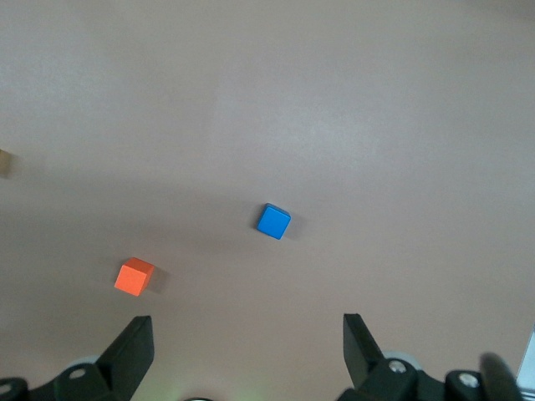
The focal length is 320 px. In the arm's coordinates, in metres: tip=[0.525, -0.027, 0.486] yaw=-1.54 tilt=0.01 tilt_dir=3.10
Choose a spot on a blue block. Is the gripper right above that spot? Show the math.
Blue block: at (273, 221)
Spot straight below the gripper: (262, 200)
Gap right in the picture ≈ 0.022 m
Gap up in the picture ≈ -0.036 m
Picture right, in the arm's axes = (cos(yaw), sin(yaw)) = (cos(-1.54), sin(-1.54)) = (0.031, -1.000)
Picture up, in the arm's axes = (-sin(yaw), cos(yaw)) = (1.000, 0.031)
Move = gap right × picture right + gap up × picture up = 0.022 × (0.031, -1.000) + (-0.036) × (1.000, 0.031) = (-0.035, -0.023) m
New position = tip + move = (0.525, -0.027) + (-0.035, -0.023) = (0.490, -0.050) m
Distance to move = √((-0.035)² + (-0.023)²) = 0.042 m
Lined up (within 0.02 m)? 0.042 ≥ 0.02, so no
